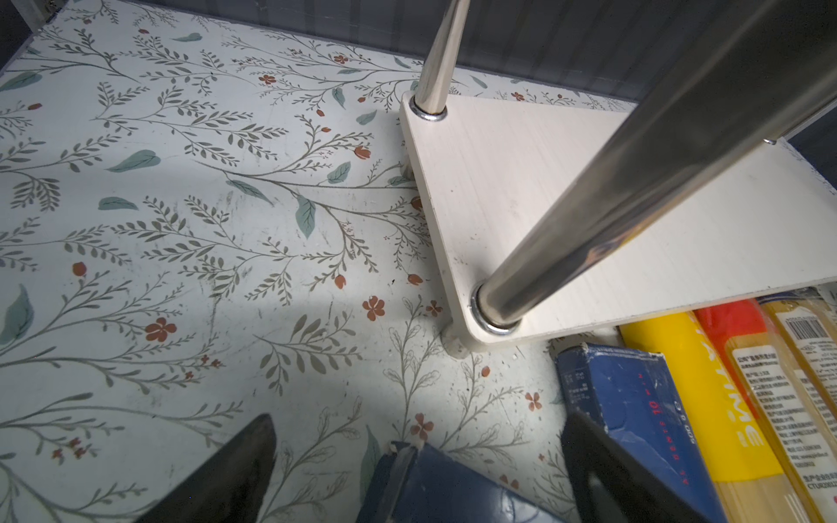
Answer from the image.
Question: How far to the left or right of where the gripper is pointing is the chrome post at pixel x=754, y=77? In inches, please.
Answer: 2.6 inches right

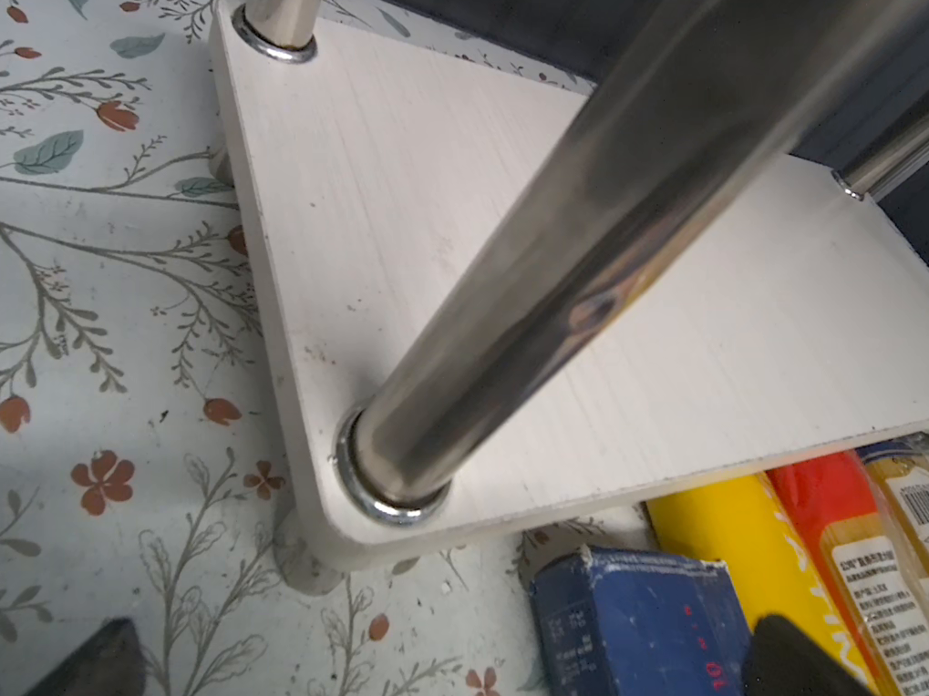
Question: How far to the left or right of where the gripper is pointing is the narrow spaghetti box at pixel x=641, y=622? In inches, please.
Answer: 2.5 inches right

